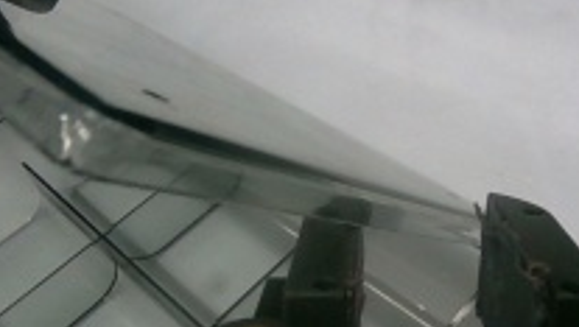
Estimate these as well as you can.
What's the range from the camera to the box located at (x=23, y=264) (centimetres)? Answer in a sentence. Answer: The distance from the camera to the box located at (x=23, y=264) is 24.6 cm.
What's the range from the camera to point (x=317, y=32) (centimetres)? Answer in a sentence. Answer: The distance from the camera to point (x=317, y=32) is 31.6 cm.
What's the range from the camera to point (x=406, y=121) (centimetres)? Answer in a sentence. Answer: The distance from the camera to point (x=406, y=121) is 25.7 cm.
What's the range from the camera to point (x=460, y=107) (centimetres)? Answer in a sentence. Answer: The distance from the camera to point (x=460, y=107) is 25.5 cm.
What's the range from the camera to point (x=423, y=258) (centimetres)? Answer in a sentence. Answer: The distance from the camera to point (x=423, y=258) is 20.7 cm.
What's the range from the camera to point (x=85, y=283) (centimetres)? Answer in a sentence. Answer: The distance from the camera to point (x=85, y=283) is 22.9 cm.
